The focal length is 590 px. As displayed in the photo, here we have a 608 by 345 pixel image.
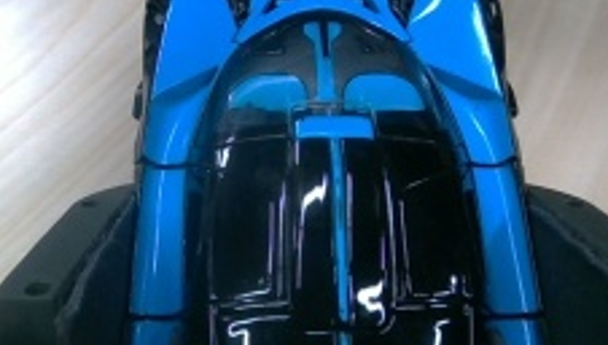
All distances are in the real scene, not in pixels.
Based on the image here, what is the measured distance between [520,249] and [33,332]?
63 millimetres

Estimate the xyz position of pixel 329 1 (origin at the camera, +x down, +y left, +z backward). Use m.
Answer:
(-0.028, -0.004, -0.096)

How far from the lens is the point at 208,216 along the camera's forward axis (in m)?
0.080

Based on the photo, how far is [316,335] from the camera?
2.89 inches

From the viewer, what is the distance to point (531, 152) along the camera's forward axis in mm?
218

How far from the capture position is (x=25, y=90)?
0.219 m

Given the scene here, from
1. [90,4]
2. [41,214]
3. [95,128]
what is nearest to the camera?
[41,214]

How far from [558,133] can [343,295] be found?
0.176 m

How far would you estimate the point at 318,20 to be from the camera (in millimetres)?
94

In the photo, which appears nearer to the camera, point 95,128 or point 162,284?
point 162,284

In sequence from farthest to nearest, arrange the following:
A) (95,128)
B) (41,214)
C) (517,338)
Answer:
(95,128), (41,214), (517,338)

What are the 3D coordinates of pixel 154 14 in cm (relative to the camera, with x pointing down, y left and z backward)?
(-2.6, 2.5, -9.7)

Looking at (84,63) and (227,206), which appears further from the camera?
(84,63)

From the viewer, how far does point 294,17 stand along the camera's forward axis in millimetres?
94

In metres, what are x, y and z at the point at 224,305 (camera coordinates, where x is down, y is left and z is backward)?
(0.017, 0.010, -0.075)

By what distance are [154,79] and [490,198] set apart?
5.4cm

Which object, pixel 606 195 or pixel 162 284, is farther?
pixel 606 195

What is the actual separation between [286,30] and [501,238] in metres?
0.045

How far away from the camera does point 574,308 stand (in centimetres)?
7.6

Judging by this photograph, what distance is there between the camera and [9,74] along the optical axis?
22.2cm

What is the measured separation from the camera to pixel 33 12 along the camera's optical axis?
9.48 inches

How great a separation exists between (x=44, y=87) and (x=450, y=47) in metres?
0.176

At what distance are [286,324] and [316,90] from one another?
0.034 meters
